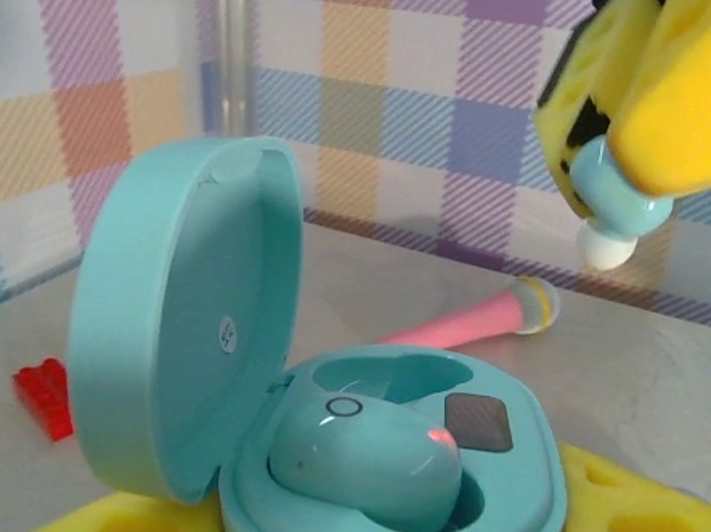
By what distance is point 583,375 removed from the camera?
0.520 m

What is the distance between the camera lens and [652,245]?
67.5 cm

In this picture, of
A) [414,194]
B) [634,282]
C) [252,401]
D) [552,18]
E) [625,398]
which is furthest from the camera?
[414,194]

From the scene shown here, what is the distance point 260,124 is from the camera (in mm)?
847

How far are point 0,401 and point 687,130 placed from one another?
0.485m

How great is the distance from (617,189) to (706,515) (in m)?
0.067

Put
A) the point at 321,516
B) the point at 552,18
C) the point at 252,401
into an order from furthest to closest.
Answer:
the point at 552,18 > the point at 252,401 > the point at 321,516

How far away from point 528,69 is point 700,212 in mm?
236

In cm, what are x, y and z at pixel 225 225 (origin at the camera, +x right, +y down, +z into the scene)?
(-1.7, -0.6, 8.6)

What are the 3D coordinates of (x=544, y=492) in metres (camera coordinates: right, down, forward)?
(0.020, 0.024, 0.065)

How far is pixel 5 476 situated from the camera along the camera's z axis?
1.311 feet

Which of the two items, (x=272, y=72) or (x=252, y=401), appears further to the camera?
(x=272, y=72)

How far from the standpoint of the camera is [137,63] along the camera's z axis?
0.692 m

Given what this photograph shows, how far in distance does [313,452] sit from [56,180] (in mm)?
647

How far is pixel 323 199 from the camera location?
850 millimetres

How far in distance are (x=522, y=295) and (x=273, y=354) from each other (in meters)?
0.471

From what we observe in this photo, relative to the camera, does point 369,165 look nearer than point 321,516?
No

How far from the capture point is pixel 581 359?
1.772ft

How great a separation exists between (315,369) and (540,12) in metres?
0.642

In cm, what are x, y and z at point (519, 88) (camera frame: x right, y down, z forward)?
(18.0, -19.5, 67.9)

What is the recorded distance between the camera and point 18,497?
1.266 feet

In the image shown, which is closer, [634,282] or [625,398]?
[625,398]

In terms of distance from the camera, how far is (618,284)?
0.708 meters
